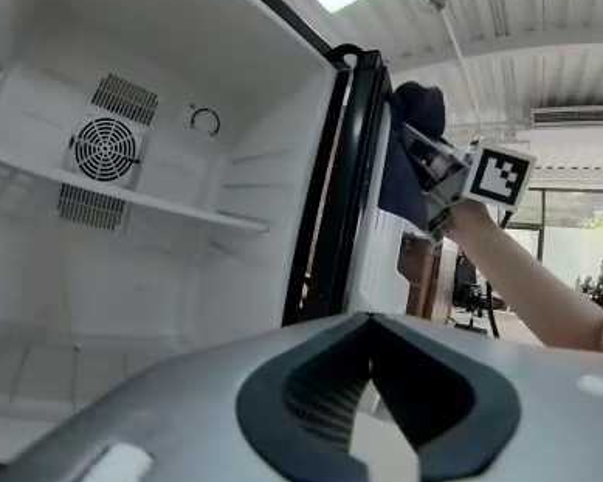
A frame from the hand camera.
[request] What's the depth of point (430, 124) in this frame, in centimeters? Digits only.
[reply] 22.9
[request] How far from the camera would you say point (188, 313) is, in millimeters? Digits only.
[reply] 376
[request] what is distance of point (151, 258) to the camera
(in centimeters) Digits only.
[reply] 33.9
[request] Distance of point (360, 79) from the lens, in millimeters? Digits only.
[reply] 217
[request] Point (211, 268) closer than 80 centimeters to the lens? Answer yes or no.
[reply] Yes
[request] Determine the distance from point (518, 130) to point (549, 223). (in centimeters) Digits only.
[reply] 222.0
